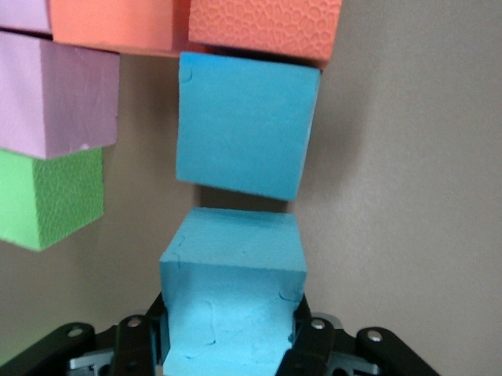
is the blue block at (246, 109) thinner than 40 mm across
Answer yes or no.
No

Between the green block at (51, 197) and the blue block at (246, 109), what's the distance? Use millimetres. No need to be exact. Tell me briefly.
Around 136 mm, point to point.

